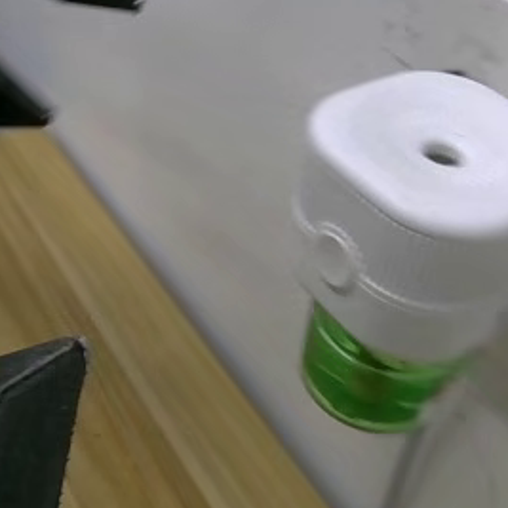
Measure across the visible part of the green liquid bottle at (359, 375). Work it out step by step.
Real span ≈ 3.3 cm
Edge pixels: (303, 351), (425, 403)
Apparent span = √((425 − 303)² + (403 − 351)²) = 133 px
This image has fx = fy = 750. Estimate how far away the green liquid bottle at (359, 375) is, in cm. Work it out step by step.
Distance from the camera = focal length × real span ÷ apparent span = 750 × 3.3 ÷ 133 = 18.6 cm
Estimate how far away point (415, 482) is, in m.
0.310
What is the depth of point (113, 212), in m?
0.541
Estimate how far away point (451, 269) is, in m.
0.148
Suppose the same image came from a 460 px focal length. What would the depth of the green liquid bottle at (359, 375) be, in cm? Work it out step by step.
Distance from the camera = focal length × real span ÷ apparent span = 460 × 3.3 ÷ 133 = 11.4 cm
